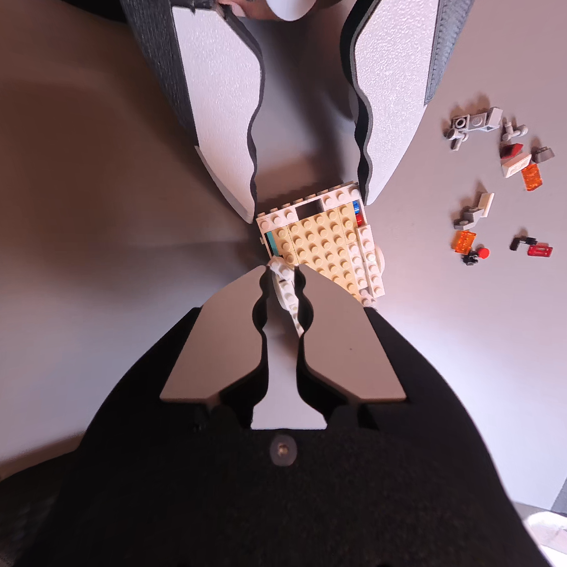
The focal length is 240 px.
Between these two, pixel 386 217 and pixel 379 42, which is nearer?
pixel 379 42

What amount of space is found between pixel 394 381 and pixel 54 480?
27.0 cm

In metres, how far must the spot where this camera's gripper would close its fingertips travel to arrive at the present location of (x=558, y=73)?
0.216

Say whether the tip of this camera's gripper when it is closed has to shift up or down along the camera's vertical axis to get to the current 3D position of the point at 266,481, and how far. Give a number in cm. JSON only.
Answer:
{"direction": "down", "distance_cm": 4.6}

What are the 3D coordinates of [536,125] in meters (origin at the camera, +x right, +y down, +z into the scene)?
(0.170, -0.106, 0.159)

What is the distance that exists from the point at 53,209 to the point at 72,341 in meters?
0.091

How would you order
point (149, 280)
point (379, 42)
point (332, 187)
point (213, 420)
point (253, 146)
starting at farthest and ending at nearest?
1. point (149, 280)
2. point (332, 187)
3. point (253, 146)
4. point (379, 42)
5. point (213, 420)

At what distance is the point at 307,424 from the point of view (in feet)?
0.699

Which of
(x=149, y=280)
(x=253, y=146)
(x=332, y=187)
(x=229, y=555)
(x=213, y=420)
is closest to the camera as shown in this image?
(x=229, y=555)

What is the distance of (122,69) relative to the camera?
130 mm

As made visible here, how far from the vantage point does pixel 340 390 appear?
6.5 cm

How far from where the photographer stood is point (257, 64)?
83 millimetres

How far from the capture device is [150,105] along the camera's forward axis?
5.34 inches

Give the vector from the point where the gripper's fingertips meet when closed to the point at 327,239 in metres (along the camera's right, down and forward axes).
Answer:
(0.028, -0.019, 0.004)

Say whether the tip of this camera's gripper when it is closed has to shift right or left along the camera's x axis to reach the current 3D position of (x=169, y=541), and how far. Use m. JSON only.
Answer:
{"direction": "left", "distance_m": 0.018}

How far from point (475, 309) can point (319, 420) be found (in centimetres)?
16.3

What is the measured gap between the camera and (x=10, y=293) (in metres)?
0.157

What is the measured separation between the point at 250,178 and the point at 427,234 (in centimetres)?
13.5

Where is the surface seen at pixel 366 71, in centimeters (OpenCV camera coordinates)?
(3.0, -7.8, 8.8)

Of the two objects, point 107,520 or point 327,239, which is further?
point 327,239

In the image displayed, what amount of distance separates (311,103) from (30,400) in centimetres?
28.9

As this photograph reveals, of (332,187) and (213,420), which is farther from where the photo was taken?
(332,187)

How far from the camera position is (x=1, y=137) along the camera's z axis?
0.133 metres

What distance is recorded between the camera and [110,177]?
0.472 ft

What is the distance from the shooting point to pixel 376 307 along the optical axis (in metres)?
0.186

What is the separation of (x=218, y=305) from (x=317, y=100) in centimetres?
13.6

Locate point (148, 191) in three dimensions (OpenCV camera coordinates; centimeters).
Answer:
(-8.4, -5.7, 14.8)
